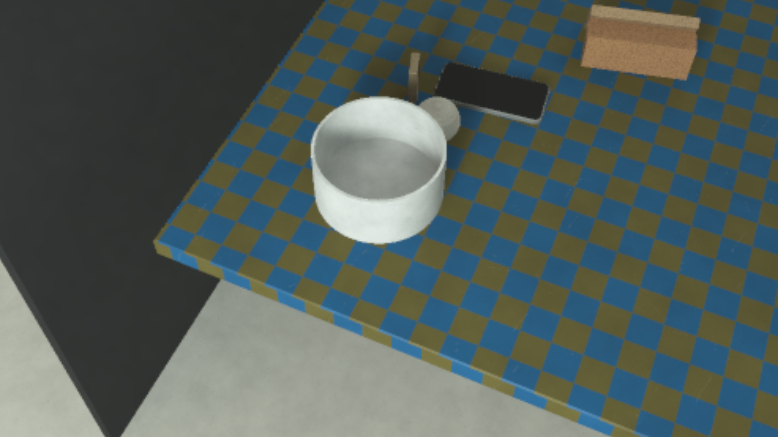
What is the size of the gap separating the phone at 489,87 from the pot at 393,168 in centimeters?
8
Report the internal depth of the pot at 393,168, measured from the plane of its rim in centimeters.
7
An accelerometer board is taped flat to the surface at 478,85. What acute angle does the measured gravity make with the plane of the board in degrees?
90
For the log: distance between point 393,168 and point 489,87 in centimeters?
18
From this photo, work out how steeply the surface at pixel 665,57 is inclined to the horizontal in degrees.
90
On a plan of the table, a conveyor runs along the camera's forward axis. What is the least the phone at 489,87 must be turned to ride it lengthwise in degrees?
72
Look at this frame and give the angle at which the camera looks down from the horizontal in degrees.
55
